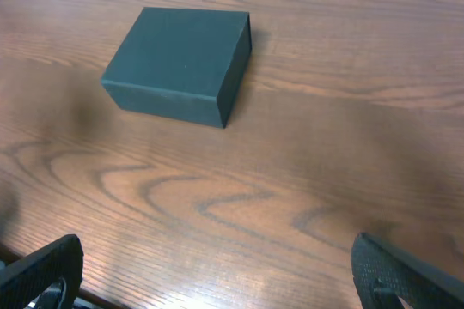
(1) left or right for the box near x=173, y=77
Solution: left
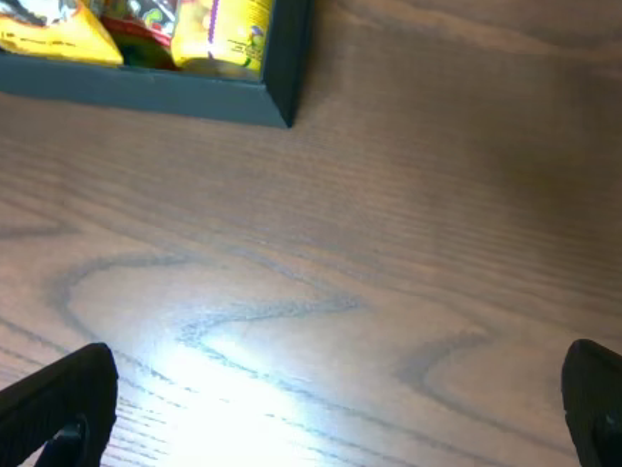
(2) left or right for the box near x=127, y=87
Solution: left
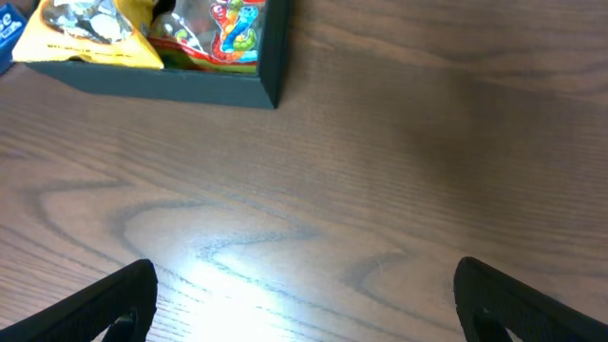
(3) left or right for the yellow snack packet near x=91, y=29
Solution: left
